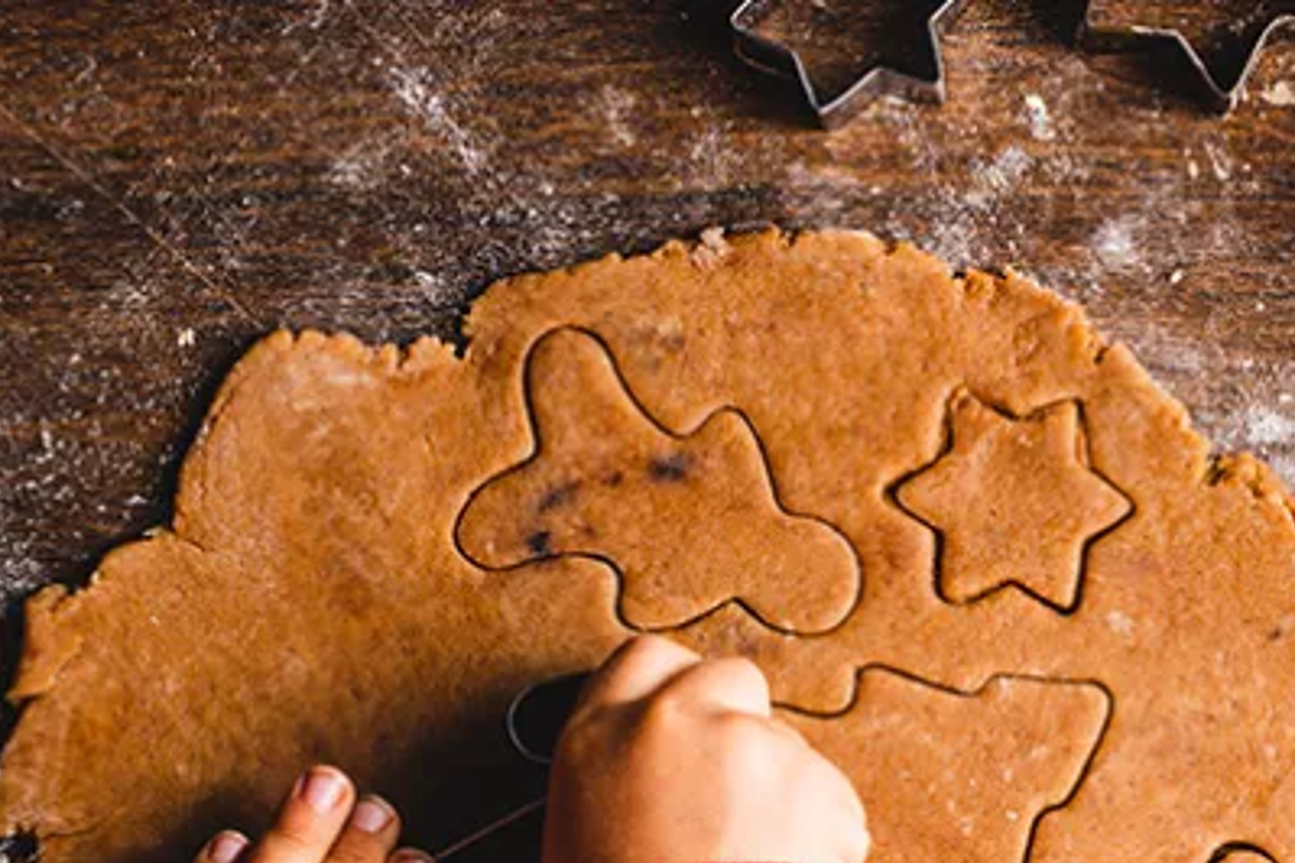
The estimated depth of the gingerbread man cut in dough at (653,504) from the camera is 500 mm.
